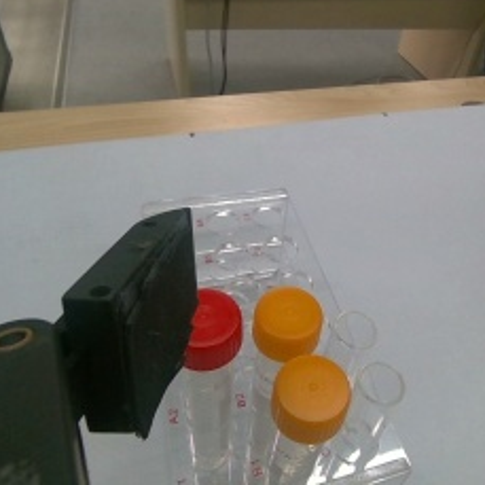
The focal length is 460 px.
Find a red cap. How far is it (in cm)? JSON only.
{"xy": [217, 339], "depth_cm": 12.3}
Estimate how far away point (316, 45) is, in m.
2.290
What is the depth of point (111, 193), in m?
0.348
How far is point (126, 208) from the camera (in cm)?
33.8
